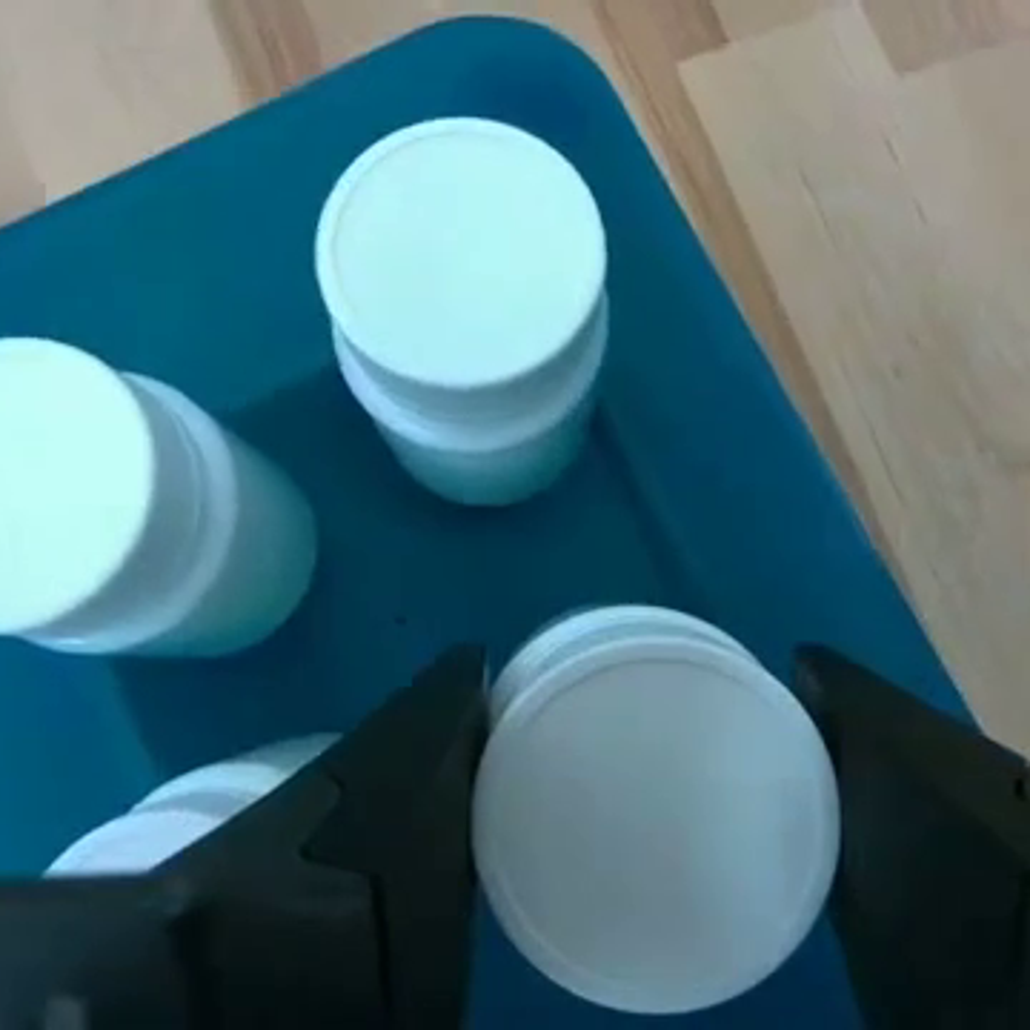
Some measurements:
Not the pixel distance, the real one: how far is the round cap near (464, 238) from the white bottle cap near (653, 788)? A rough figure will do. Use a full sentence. The real-world distance between the round cap near (464, 238) and the white bottle cap near (653, 788) is approximately 7 cm.
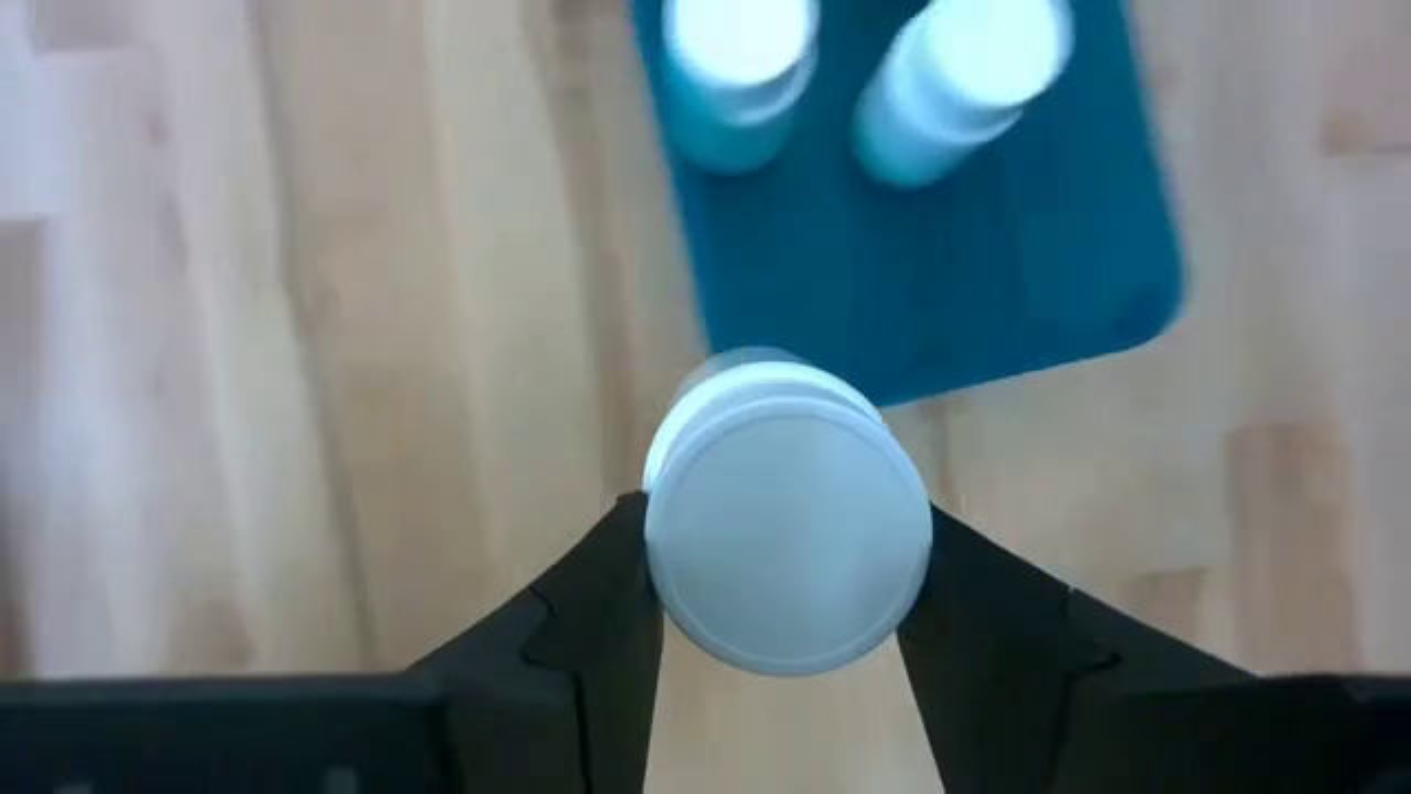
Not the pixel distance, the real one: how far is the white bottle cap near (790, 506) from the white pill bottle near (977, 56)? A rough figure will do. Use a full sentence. The real-world distance between the white bottle cap near (790, 506) and the white pill bottle near (977, 56) is approximately 14 cm.
